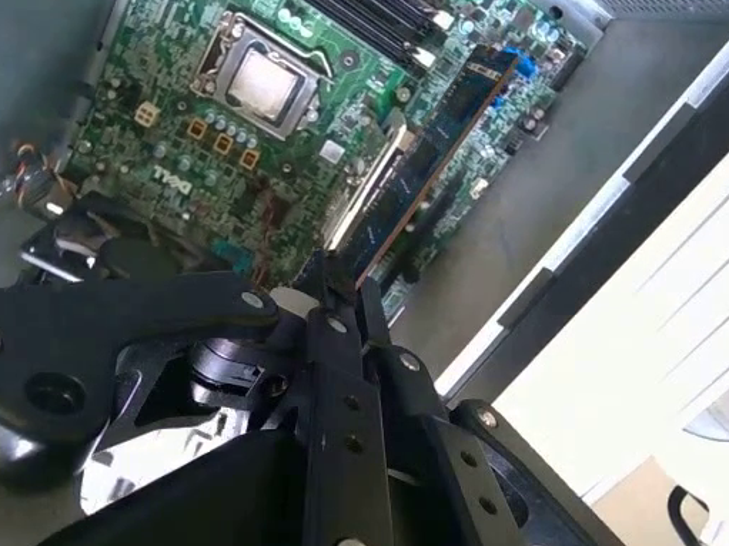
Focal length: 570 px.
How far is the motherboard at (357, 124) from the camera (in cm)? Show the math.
Physical span ≈ 25.0 cm
Opposite edges: (117, 34), (494, 176)
Apparent span = sqrt((494 - 117)^2 + (176 - 34)^2) = 403 px
Depth = focal length * physical span / apparent span = 570 * 25.0 / 403 = 35.4 cm
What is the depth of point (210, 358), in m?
0.105
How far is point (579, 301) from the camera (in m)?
0.240
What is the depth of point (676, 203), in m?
0.218
